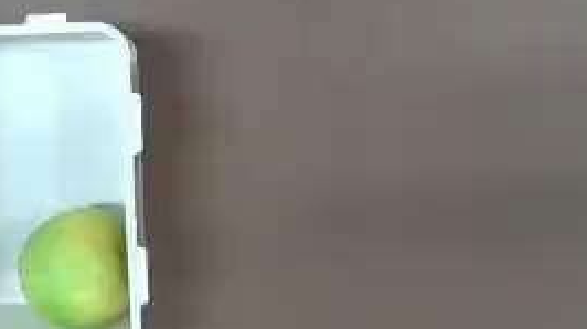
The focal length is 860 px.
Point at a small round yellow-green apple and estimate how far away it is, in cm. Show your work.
Position in the image: (76, 250)
Endpoints: (68, 209), (76, 328)
Span in pixels = √((76 − 68)² + (328 − 209)²) = 119 px
Physical span ≈ 8.1 cm
Depth = focal length × physical span / span in pixels = 860 × 8.1 / 119 = 58.5 cm
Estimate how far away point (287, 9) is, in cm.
61.0
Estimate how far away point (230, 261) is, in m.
0.637
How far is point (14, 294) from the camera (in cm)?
64.0
